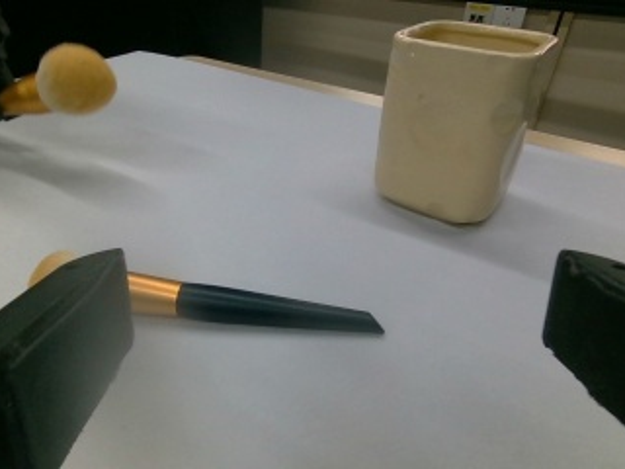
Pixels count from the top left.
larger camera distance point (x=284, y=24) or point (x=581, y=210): Point (x=284, y=24).
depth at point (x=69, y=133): 15.1in.
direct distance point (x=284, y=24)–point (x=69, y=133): 58.7in.
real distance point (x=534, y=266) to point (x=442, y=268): 2.1in.
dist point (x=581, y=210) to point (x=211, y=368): 10.8in.
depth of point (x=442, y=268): 9.6in.
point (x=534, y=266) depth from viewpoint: 9.8in.
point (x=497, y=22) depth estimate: 50.4in.
